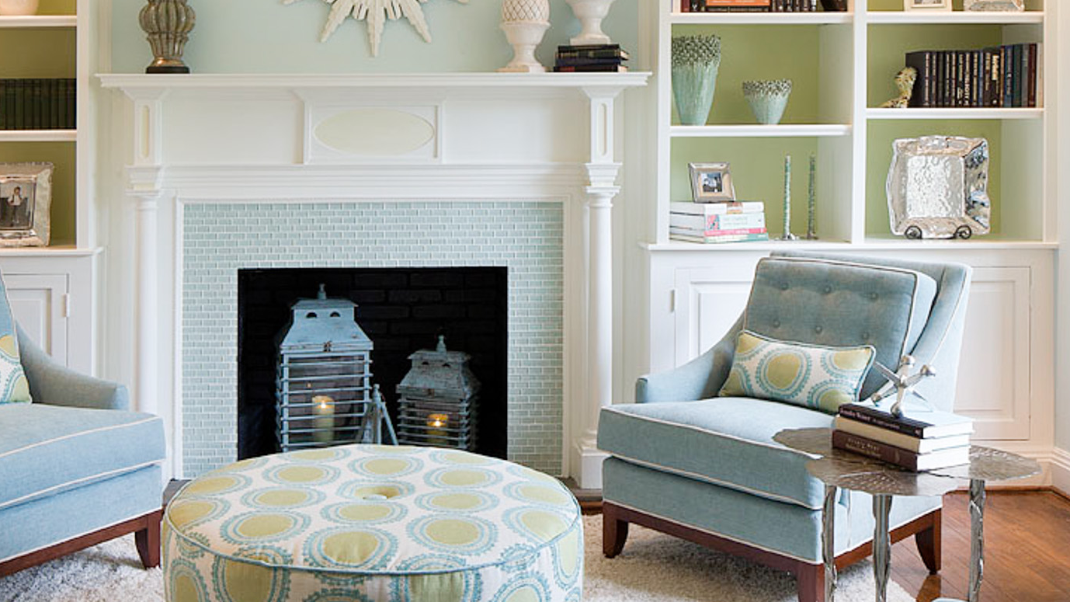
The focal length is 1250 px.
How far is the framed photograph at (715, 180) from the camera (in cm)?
462.5
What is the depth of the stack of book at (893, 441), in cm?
268.2
